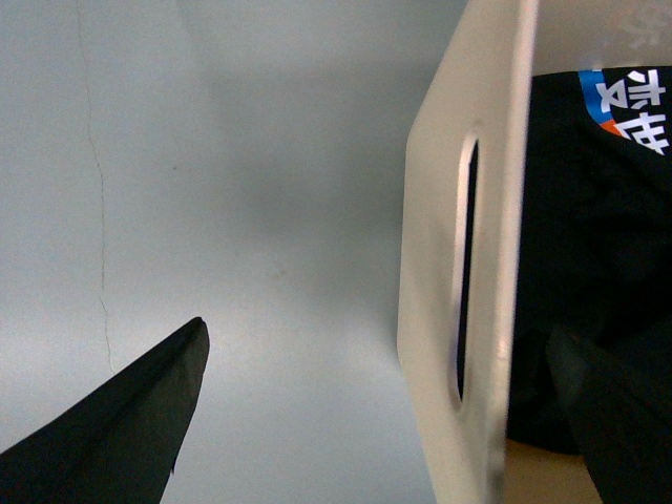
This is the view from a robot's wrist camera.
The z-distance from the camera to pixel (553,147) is 26.1 centimetres.
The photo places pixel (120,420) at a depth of 6.7 centimetres.
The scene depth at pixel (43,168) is 28.2 centimetres.
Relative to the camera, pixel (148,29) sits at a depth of 27.8 centimetres.
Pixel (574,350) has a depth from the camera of 9.1 centimetres.
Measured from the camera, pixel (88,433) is 6.4 centimetres away.
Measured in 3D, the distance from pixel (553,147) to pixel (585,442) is 22.1 centimetres.
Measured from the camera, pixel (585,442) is 8.7 centimetres away.
